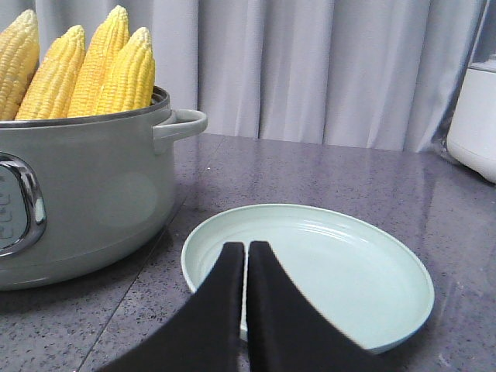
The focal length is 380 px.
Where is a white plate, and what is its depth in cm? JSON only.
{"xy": [366, 282], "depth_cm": 32.1}
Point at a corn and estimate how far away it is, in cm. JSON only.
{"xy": [19, 46], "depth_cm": 38.5}
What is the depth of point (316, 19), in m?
0.682
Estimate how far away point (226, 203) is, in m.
0.473
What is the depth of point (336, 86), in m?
0.740
